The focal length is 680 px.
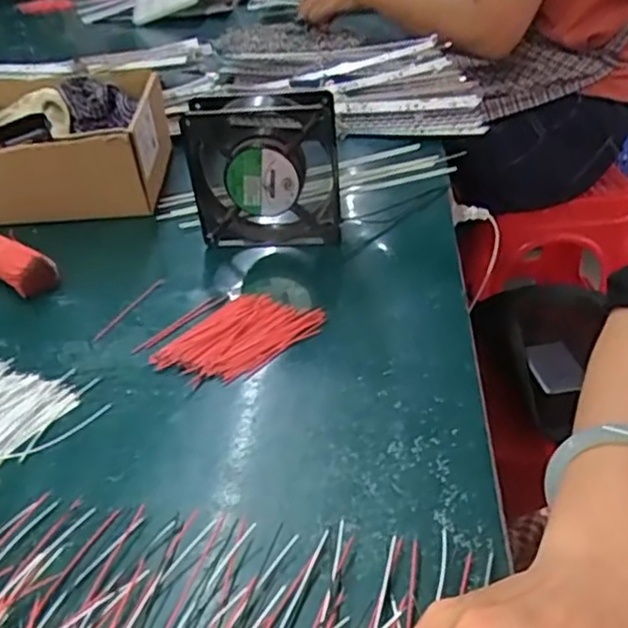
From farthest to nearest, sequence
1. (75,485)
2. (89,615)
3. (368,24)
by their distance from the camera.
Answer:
(368,24)
(75,485)
(89,615)

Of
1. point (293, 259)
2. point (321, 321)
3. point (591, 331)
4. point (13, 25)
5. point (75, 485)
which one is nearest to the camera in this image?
point (75, 485)

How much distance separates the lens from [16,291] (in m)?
0.55

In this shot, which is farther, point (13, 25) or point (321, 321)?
point (13, 25)

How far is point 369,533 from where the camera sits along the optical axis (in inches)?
13.67

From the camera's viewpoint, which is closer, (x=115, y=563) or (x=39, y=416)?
(x=115, y=563)

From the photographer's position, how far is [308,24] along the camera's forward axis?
1.16 m

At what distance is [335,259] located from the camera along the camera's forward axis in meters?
0.59

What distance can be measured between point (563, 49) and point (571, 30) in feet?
0.17

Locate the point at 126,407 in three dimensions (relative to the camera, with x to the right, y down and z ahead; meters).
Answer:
(-0.123, 0.061, 0.442)

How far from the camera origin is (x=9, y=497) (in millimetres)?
382

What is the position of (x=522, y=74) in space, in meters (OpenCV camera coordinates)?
(0.315, -0.360, 1.061)

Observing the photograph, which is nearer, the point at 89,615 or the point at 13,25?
the point at 89,615

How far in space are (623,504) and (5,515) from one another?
0.32m

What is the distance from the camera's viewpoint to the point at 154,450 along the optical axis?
409 millimetres

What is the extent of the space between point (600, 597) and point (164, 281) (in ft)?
1.35

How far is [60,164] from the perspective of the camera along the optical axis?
607 mm

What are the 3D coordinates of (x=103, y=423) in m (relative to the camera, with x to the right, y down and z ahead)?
(-0.135, 0.070, 0.431)

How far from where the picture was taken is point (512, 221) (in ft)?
3.99

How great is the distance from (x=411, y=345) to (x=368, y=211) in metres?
0.19

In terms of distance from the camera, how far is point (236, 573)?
0.33 metres

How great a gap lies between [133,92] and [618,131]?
0.77 m

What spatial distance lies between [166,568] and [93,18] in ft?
4.34
